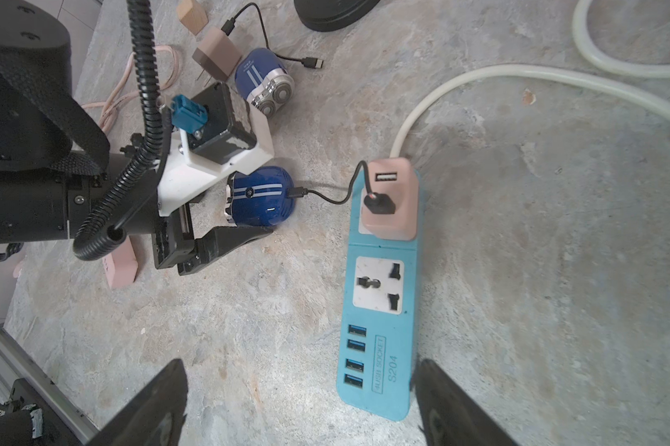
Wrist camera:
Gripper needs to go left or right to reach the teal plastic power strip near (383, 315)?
right

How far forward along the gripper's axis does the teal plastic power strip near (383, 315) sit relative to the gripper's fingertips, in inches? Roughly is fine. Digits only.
3

